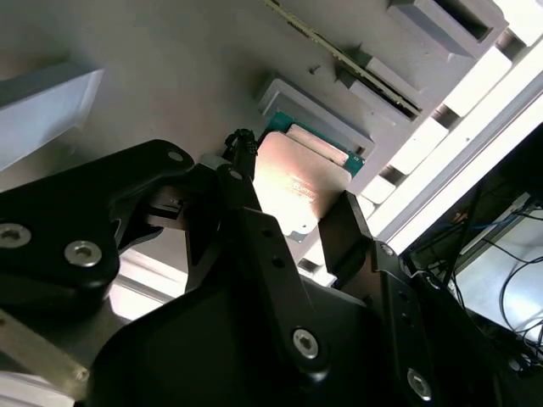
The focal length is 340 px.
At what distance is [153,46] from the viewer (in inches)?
5.81

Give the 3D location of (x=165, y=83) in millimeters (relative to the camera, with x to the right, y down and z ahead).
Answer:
(-49, -55, 156)

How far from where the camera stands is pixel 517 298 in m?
1.24

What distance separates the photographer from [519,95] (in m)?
0.17

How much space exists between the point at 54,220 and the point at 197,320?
37mm

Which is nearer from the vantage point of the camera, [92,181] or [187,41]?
[92,181]

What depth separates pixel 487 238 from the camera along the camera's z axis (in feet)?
3.62

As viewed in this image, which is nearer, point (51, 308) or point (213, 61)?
point (51, 308)

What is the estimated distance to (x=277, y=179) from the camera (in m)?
0.15

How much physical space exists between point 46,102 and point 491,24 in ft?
0.55

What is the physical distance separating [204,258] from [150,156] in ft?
0.12

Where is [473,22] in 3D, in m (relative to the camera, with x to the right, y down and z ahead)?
(0.076, -0.067, 0.124)

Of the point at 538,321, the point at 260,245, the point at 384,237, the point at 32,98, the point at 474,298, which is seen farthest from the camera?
the point at 538,321

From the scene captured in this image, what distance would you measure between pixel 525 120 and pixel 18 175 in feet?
0.89

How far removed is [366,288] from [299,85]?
0.319ft

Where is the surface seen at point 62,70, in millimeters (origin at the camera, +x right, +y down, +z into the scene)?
(-86, -54, 137)

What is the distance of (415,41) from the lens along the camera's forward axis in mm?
145

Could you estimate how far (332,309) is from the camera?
0.09m

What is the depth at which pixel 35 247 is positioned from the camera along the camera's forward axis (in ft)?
0.21

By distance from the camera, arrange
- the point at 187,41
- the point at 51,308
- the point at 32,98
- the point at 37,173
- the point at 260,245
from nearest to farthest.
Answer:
the point at 51,308 → the point at 260,245 → the point at 32,98 → the point at 187,41 → the point at 37,173

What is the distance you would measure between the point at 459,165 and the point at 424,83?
0.06m

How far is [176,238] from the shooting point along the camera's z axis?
0.664ft

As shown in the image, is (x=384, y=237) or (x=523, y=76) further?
(x=384, y=237)
